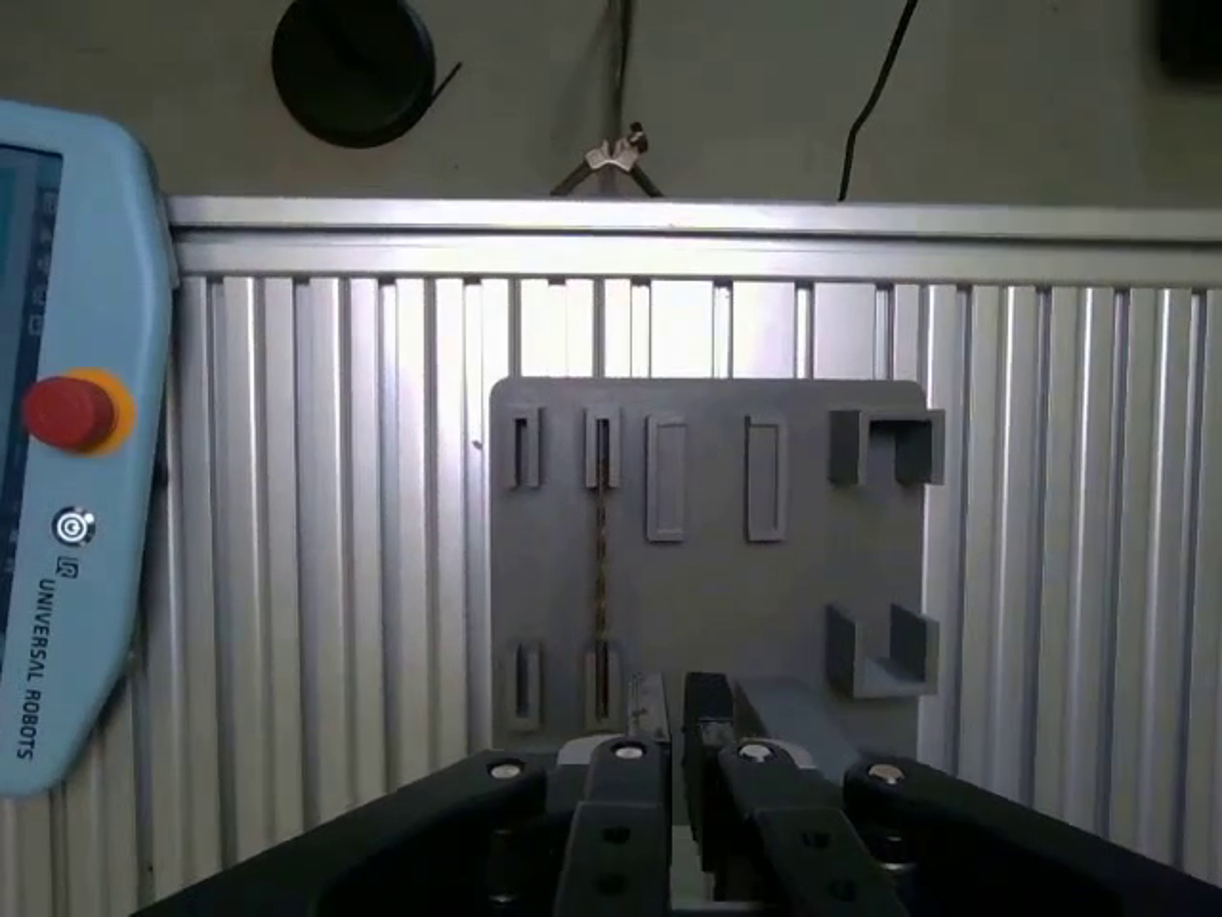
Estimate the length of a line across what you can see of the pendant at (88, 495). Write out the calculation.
Actual size ~ 26.5 cm
Endpoints: (88, 115), (88, 732)
Size in the image = 732 - 115 = 617 px
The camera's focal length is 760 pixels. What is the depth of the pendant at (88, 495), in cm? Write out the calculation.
Distance = focal length * actual size / size in the image = 760 * 26.5 / 617 = 32.6 cm
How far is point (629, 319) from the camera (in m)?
0.36
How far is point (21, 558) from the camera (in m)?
0.32
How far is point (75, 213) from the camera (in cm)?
31.3
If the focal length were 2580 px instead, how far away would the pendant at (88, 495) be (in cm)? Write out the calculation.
Distance = focal length * actual size / size in the image = 2580 * 26.5 / 617 = 110.8 cm
